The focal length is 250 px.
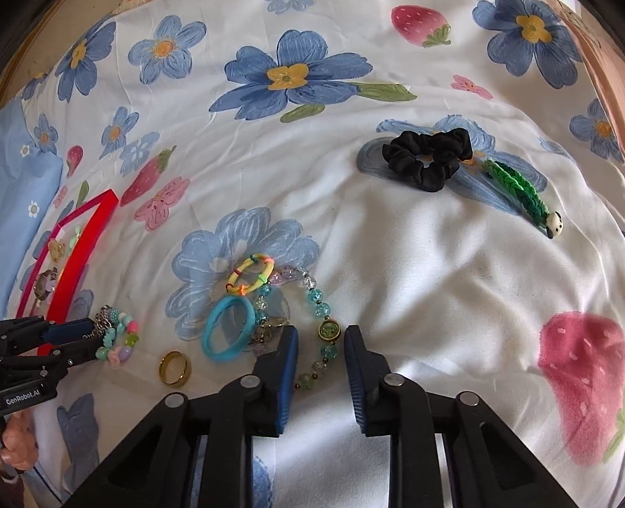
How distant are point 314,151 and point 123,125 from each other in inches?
20.65

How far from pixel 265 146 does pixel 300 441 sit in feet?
0.834

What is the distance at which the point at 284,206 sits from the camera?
18.4cm

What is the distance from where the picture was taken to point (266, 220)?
0.181 metres

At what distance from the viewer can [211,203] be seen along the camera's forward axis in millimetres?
211

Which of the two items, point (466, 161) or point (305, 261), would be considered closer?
point (305, 261)

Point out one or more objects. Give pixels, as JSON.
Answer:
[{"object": "blue ring", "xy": [227, 334]}, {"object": "glass-bead bracelet", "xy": [315, 295]}]

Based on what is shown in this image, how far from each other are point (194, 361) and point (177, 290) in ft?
0.192

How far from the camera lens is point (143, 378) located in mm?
120

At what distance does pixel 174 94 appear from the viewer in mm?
397

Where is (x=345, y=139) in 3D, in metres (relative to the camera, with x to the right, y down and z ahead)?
(0.031, -0.110, 0.225)

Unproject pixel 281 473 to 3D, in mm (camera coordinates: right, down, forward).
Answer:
(-14, 92, 76)

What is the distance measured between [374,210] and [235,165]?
6.04 inches

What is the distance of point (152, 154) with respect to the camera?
359 millimetres

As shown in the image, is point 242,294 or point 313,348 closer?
point 313,348

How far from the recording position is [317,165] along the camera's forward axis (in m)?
0.203

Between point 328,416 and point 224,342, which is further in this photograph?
point 224,342

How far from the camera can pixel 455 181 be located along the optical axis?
16.1cm
